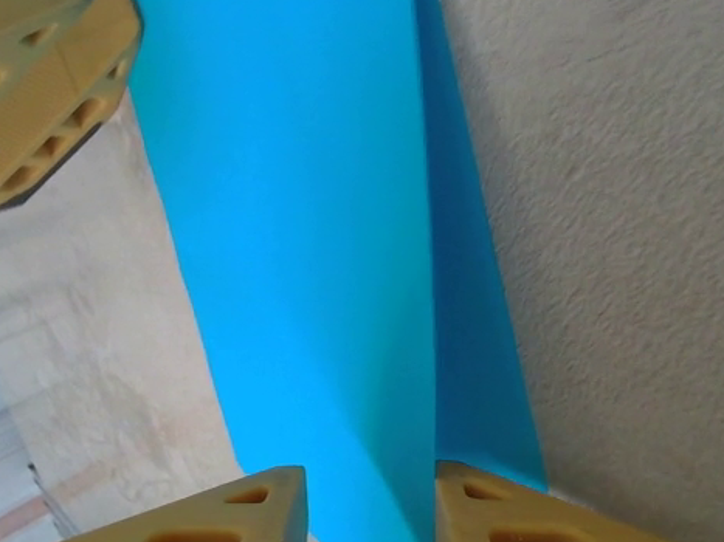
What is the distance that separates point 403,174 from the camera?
9.0 centimetres

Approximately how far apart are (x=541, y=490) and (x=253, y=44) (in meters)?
0.088

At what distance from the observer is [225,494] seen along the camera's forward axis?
3.13 inches

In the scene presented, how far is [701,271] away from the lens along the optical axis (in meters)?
0.066

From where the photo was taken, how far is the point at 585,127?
2.73 inches

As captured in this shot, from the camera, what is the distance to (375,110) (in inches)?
3.54

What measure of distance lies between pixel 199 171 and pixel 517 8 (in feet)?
0.283

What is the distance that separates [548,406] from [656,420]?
16mm

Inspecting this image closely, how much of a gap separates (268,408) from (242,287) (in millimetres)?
34

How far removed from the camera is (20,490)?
66.0 centimetres

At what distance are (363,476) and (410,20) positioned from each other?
9.3 cm

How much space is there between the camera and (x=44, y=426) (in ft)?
1.529

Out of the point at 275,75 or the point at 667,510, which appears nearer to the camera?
the point at 667,510

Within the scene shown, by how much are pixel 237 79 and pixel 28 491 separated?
27.83 inches

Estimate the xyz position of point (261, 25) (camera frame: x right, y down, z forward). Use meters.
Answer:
(-0.017, -0.041, 0.102)

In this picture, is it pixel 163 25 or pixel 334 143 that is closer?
pixel 334 143

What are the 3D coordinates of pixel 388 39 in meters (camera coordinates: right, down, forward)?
(0.004, -0.032, 0.083)

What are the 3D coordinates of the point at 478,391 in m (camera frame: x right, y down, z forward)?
(0.019, 0.019, 0.098)

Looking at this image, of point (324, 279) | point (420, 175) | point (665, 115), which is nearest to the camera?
point (665, 115)

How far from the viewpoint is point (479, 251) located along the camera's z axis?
8.7 centimetres

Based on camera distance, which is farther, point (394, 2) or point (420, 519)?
point (420, 519)

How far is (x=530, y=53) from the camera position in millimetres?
71

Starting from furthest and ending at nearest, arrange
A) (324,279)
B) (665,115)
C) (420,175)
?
(324,279), (420,175), (665,115)
